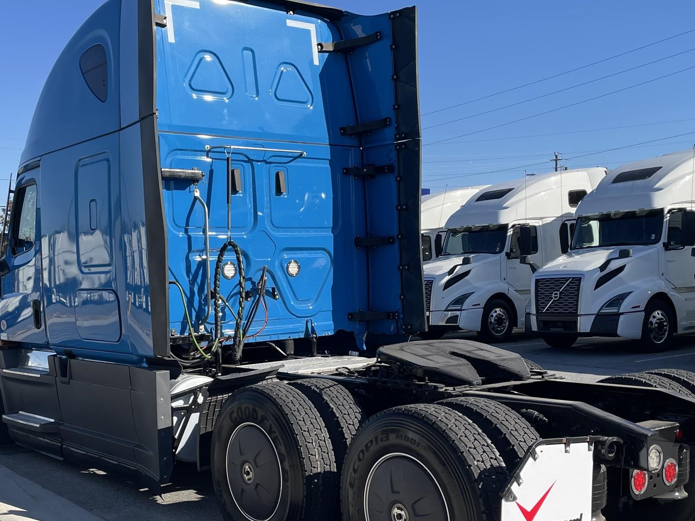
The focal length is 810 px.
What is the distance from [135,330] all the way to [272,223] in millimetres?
1330

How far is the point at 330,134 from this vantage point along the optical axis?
6638 millimetres

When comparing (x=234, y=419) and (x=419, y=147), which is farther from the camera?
(x=419, y=147)

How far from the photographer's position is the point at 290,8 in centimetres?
663

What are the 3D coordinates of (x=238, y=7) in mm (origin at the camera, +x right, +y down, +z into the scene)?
(-842, -1959, 6332)

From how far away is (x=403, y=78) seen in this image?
640cm

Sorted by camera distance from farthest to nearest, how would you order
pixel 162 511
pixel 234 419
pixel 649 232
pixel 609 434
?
pixel 649 232, pixel 162 511, pixel 234 419, pixel 609 434

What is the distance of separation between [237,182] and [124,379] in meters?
1.66

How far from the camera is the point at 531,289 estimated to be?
56.4ft

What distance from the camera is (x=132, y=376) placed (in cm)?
565

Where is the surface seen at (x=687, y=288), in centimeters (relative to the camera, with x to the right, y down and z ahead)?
(634, 52, 1537)

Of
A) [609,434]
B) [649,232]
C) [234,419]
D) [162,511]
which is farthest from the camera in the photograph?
[649,232]

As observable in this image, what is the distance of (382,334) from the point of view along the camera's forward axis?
6.74 m

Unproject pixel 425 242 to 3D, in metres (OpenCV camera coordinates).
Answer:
(1.89, -0.45, 19.92)

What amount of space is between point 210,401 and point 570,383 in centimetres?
241

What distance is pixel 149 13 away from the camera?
5.38 m

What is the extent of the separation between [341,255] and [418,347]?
200cm

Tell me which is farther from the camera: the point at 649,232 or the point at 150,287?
the point at 649,232

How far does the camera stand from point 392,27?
6.42 m

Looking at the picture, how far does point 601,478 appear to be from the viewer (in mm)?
3717

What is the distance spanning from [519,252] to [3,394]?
40.7 ft

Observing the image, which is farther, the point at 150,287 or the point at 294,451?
the point at 150,287

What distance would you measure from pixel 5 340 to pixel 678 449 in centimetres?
631
